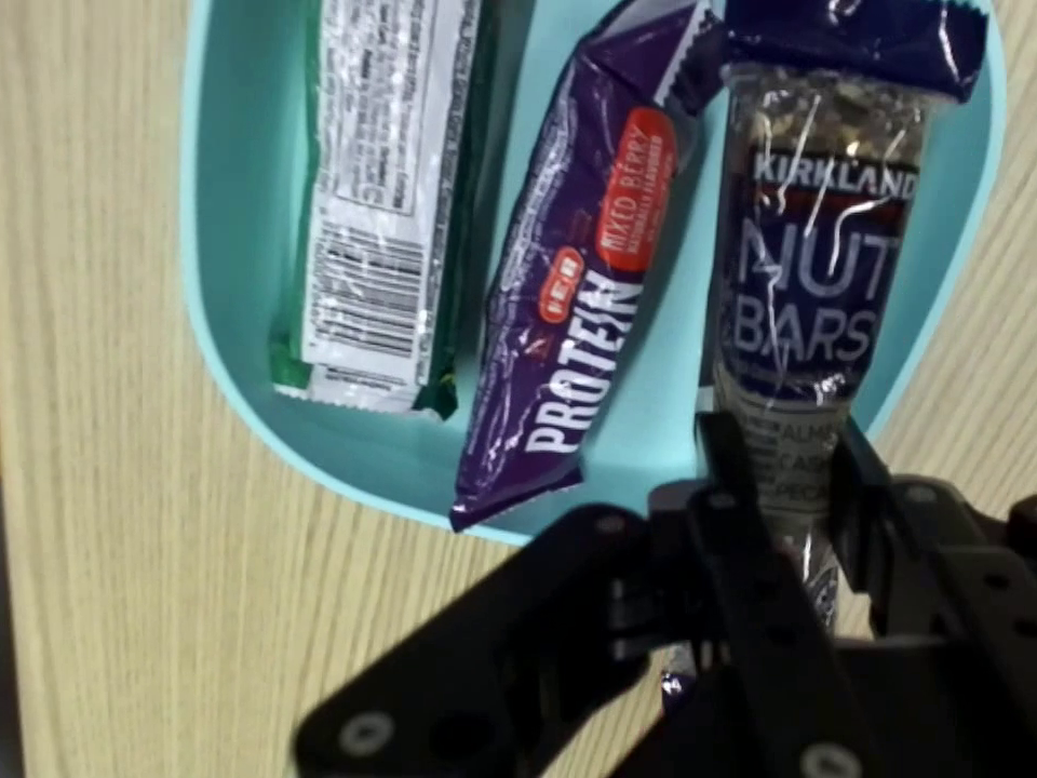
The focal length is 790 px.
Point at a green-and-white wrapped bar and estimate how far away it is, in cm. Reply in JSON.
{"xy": [377, 215], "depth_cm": 18.3}
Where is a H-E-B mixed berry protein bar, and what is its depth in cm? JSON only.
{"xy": [584, 270], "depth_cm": 18.0}
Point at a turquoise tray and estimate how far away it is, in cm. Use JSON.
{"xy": [642, 432], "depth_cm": 24.8}
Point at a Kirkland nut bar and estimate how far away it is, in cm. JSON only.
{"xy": [810, 247], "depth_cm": 13.3}
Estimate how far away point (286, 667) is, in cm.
28.8
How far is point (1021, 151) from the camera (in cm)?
21.6
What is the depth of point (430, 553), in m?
0.269
